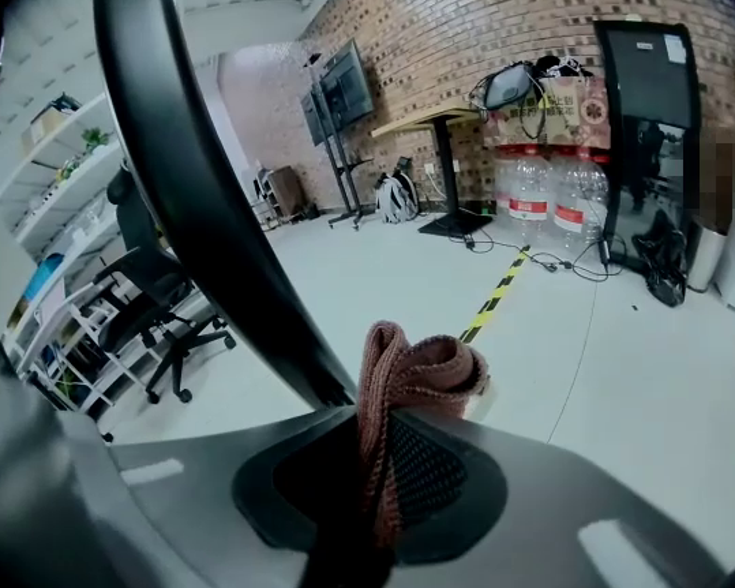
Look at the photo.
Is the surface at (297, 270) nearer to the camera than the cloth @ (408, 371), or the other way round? The cloth @ (408, 371).
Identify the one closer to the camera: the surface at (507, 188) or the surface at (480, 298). The surface at (480, 298).
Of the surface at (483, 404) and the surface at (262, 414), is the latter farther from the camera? Yes.
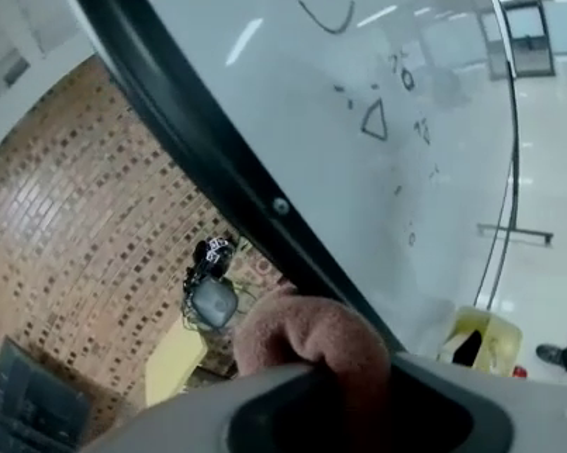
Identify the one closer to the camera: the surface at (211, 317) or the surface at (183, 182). The surface at (211, 317).
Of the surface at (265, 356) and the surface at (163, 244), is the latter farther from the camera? Yes.
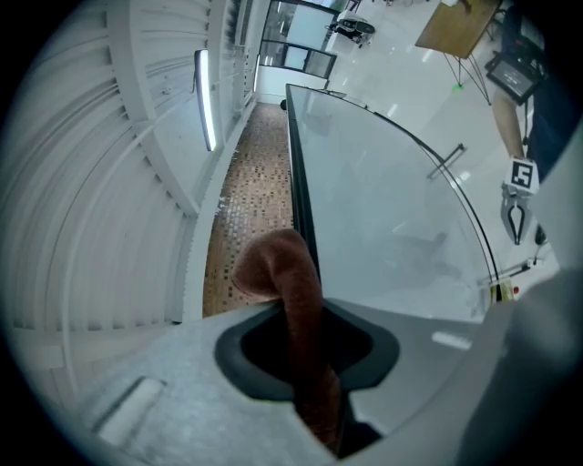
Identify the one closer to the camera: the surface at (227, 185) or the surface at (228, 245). The surface at (228, 245).
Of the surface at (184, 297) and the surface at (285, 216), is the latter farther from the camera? Yes.
